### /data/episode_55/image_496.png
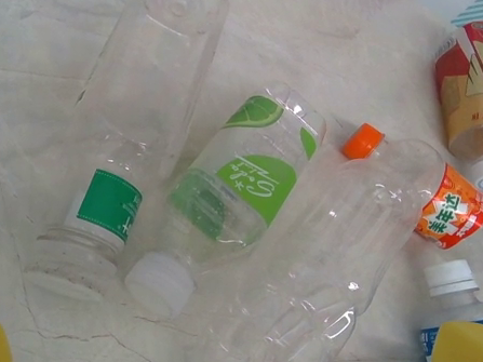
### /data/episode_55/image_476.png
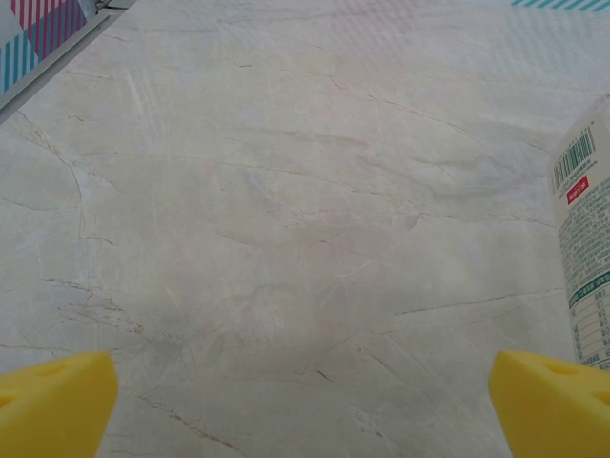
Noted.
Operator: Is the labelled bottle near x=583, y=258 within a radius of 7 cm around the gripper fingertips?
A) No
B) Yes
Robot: A
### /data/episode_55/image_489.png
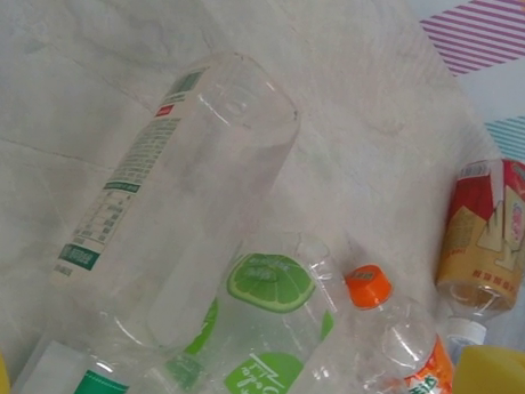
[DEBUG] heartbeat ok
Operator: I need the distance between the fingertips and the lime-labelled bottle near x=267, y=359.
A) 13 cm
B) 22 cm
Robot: A
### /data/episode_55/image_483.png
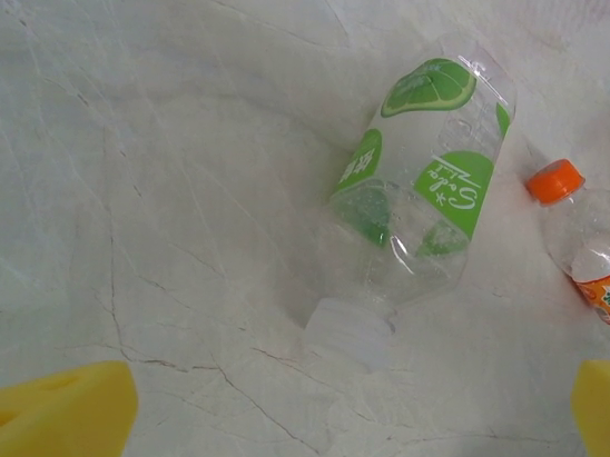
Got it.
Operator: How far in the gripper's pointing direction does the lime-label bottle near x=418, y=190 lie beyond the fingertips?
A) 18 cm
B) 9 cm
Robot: B
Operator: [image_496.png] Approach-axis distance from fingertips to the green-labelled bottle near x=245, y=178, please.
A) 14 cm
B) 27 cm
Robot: A
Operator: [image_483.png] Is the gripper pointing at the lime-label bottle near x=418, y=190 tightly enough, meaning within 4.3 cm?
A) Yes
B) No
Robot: A
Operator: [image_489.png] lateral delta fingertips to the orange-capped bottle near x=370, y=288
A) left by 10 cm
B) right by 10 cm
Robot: B
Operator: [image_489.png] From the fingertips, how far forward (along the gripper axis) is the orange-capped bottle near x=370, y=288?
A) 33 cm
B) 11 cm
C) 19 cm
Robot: C
